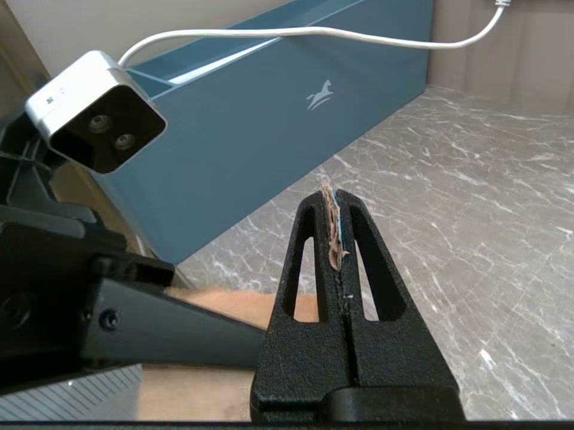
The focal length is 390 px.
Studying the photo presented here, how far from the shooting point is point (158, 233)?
40.4cm

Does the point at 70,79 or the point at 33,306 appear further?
the point at 70,79

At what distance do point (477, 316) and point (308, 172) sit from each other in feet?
0.907

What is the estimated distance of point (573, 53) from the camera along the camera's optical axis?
0.467 metres

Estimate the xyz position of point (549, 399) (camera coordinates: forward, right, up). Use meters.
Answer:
(0.262, 0.181, -0.127)

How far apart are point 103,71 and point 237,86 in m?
0.240

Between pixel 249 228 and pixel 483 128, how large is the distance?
1.133 feet

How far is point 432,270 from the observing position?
36.2 cm

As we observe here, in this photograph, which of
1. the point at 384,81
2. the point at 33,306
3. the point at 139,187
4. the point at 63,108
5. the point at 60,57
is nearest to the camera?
the point at 33,306

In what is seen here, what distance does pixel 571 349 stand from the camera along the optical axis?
0.284m

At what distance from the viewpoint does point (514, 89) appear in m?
0.547

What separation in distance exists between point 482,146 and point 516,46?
15.0cm

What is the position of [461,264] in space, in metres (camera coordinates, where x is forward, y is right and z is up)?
(0.361, 0.164, -0.046)

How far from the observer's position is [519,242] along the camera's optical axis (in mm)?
367

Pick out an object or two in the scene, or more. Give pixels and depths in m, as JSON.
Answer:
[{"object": "long blue plastic box", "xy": [296, 126], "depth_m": 0.470}]

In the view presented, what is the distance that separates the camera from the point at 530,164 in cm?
44.8

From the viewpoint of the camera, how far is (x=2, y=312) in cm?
10.9
